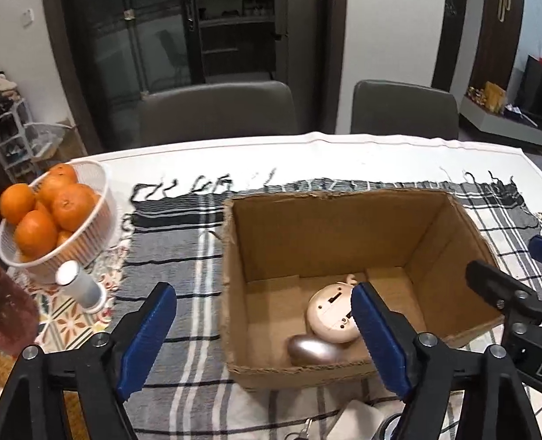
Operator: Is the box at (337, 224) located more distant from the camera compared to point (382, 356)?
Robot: Yes
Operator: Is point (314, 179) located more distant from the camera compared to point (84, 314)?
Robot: Yes
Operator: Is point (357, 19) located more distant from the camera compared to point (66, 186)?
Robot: Yes
